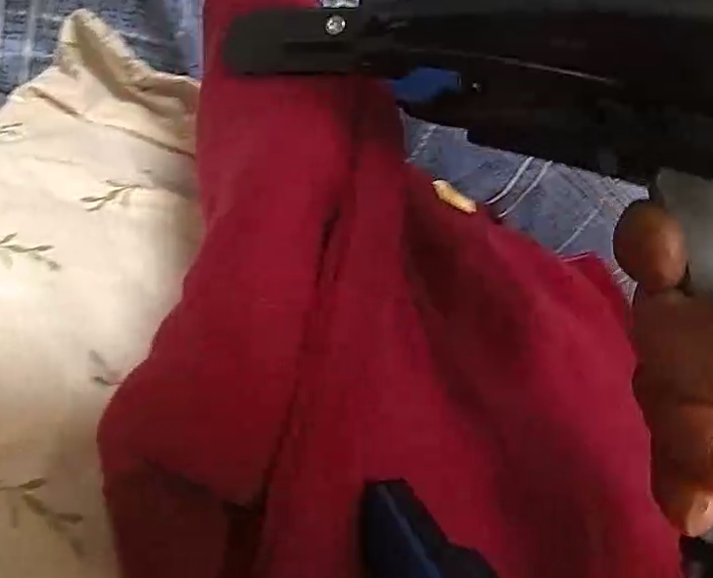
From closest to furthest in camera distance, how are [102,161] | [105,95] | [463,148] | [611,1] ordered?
[611,1], [102,161], [105,95], [463,148]

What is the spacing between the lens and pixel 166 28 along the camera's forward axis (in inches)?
9.05

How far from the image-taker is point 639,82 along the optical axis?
0.10m

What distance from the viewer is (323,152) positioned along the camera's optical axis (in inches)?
5.75

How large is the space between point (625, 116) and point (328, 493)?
0.10 meters

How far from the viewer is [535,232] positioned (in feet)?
1.28

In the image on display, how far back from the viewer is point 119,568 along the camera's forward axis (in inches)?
4.34

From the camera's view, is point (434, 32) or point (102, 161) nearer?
point (434, 32)

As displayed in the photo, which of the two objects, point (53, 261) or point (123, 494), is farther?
point (53, 261)

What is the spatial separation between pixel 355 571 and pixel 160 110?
20.3 cm

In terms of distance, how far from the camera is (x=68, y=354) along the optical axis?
0.448 feet

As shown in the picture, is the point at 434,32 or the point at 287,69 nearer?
the point at 434,32

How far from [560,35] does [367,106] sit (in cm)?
7.1

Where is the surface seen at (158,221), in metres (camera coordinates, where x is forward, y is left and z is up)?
(0.193, 0.066, 0.023)

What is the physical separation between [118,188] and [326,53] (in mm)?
95

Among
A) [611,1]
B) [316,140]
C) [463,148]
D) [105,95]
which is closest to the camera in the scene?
[611,1]

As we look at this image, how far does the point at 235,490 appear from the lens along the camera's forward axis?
111 mm

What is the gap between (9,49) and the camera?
0.21 m

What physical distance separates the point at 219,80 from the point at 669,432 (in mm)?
149

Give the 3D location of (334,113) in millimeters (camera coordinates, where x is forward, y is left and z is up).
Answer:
(152, 4, 45)

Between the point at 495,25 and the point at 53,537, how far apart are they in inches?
5.15

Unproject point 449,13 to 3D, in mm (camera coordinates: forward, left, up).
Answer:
(100, -19, 48)

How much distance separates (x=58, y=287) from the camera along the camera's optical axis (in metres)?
0.15
